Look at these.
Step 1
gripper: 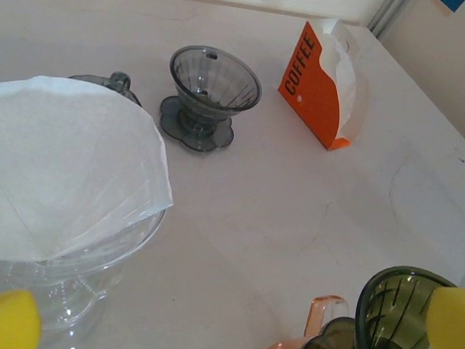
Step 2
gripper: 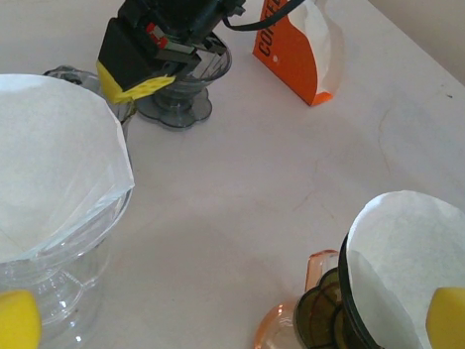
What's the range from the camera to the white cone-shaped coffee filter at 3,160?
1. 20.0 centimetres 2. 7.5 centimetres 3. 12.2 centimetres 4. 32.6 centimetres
1.
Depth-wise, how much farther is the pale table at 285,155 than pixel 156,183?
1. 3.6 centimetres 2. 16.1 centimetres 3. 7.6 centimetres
3.
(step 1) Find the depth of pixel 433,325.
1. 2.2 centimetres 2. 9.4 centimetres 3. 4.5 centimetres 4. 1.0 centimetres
2.
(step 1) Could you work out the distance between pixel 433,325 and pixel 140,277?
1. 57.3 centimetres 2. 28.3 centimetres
2.
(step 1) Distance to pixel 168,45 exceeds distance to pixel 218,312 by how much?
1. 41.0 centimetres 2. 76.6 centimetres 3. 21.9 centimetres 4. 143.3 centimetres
3.
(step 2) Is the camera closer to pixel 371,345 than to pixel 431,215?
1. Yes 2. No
1.
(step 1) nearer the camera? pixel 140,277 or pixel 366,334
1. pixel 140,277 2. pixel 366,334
2.
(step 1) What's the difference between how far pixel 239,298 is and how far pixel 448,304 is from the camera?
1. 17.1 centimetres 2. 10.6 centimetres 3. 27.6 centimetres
3.
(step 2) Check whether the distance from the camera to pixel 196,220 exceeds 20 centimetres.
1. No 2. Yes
2.
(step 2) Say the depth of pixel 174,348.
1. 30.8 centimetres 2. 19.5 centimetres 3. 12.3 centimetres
1.
